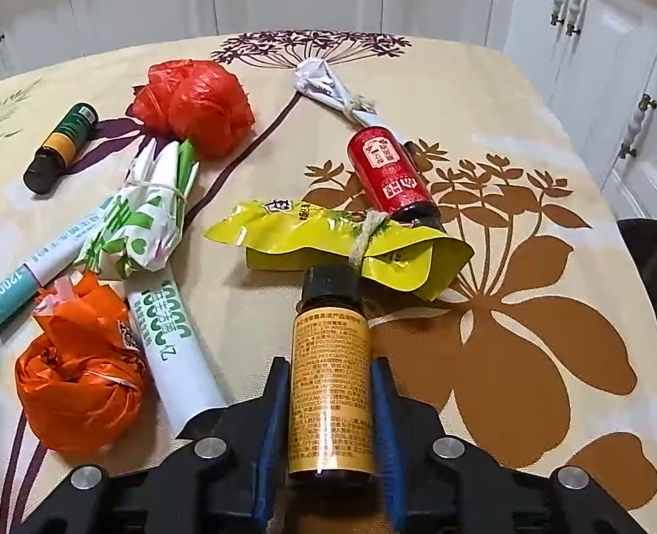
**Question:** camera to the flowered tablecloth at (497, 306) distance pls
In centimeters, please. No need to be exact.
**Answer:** 14

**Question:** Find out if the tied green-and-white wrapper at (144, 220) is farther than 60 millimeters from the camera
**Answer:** Yes

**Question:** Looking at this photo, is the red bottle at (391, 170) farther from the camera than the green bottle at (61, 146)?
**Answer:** No

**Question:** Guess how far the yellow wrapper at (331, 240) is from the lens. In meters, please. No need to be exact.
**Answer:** 0.14

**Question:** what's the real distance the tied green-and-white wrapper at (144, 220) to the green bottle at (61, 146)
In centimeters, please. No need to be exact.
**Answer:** 12

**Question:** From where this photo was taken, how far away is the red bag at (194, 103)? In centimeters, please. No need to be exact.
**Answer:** 18

